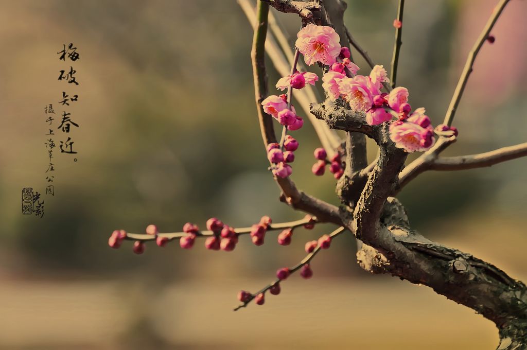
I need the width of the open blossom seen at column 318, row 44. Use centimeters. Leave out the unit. 2.3
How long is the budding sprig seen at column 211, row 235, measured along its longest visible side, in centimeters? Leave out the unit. 13.1
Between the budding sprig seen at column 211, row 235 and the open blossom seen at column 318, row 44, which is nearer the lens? open blossom
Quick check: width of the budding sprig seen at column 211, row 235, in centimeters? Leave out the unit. 1.9
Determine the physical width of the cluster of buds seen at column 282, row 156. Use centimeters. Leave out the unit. 1.5
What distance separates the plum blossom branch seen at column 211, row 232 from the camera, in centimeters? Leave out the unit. 50.8
